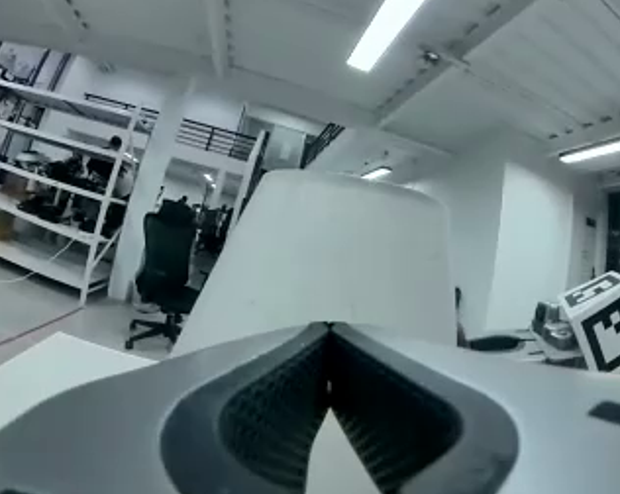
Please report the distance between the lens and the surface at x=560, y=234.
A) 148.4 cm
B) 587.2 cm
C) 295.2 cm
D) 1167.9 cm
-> C
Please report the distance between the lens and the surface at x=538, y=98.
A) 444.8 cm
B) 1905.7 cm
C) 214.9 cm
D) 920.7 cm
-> C
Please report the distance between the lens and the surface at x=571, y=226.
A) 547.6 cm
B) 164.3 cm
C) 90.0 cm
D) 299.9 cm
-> D
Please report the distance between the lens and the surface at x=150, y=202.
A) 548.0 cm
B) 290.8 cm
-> B
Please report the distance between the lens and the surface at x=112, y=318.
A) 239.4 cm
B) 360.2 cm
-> A
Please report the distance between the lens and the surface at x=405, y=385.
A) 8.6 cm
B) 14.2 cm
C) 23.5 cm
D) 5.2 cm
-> A
